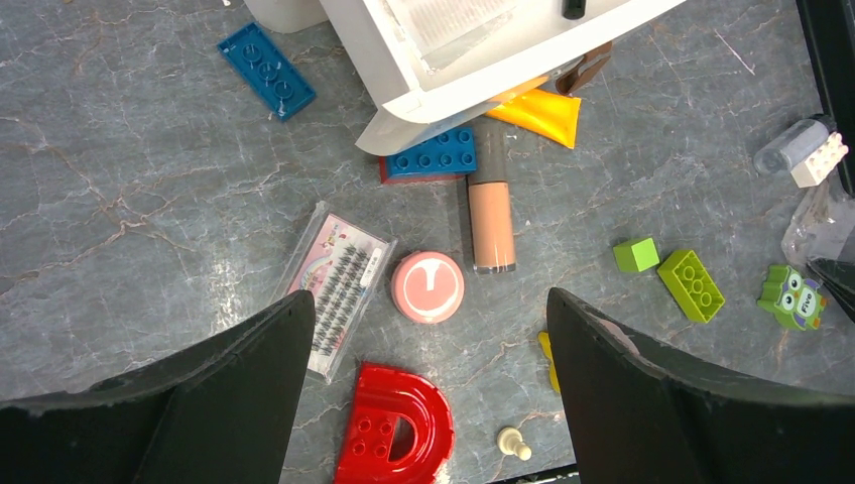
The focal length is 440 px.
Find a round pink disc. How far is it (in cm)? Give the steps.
Pixel: (429, 276)
Opposite edges: (392, 287), (463, 287)
Apparent size = 463 − 392 = 71 px
Real size ≈ 5.5 cm
Distance = focal length × real size ÷ apparent size = 440 × 5.5 ÷ 71 = 34.1 cm
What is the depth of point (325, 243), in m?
0.321
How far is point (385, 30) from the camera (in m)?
0.189
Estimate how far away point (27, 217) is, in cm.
26.8
